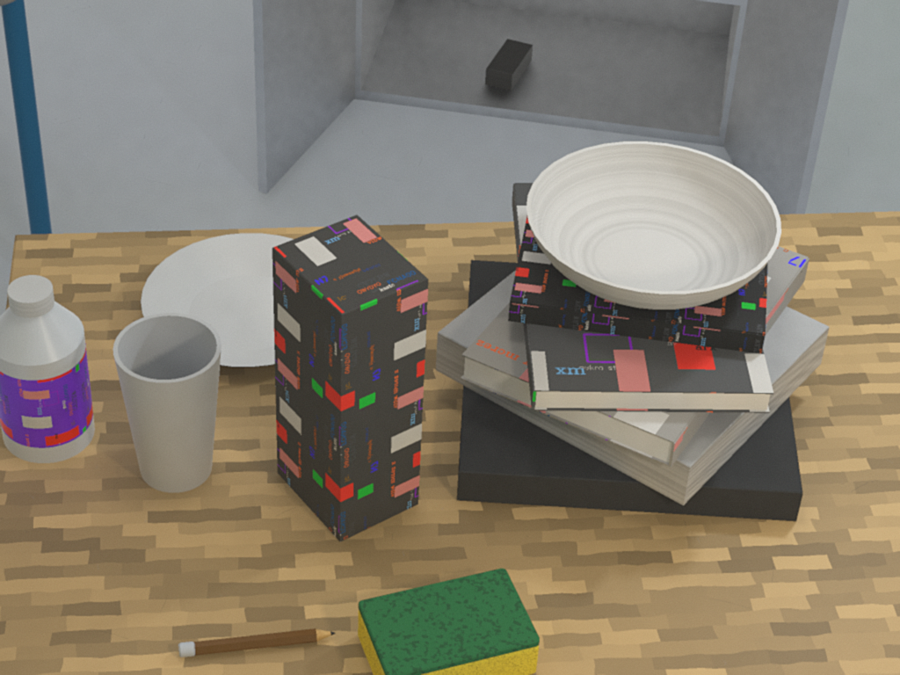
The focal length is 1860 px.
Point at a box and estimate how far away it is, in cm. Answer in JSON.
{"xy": [349, 374], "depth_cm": 117.5}
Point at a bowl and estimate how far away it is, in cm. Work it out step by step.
Pixel: (653, 223)
Edges: (530, 225), (780, 225)
Size in the image = 780 − 530 = 250 px
True size ≈ 17.3 cm
Distance = focal length × true size / size in the image = 1860 × 17.3 / 250 = 128.7 cm
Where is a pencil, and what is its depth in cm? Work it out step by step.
Pixel: (251, 642)
Edges: (179, 650), (335, 632)
Size in the image = √((335 − 179)² + (650 − 632)²) = 157 px
True size ≈ 10.0 cm
Distance = focal length × true size / size in the image = 1860 × 10.0 / 157 = 118.5 cm
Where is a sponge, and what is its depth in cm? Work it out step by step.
Pixel: (450, 629)
Edges: (358, 621), (531, 621)
Size in the image = 531 − 358 = 173 px
True size ≈ 11.0 cm
Distance = focal length × true size / size in the image = 1860 × 11.0 / 173 = 118.3 cm
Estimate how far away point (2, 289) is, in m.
2.48
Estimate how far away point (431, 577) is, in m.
1.25
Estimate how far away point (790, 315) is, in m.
1.37
